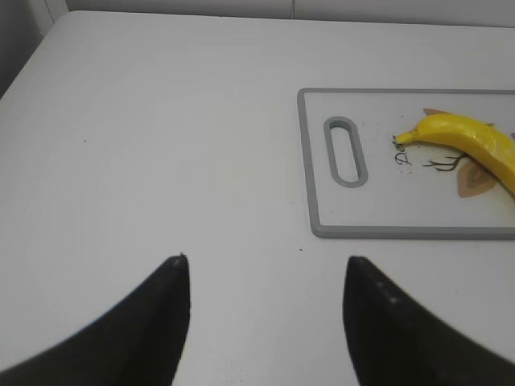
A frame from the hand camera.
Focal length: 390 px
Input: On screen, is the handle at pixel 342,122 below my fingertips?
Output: No.
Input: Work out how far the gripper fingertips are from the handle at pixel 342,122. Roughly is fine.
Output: Estimated at 40 centimetres.
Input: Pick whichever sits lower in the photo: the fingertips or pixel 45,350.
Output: Pixel 45,350 is lower in the photo.
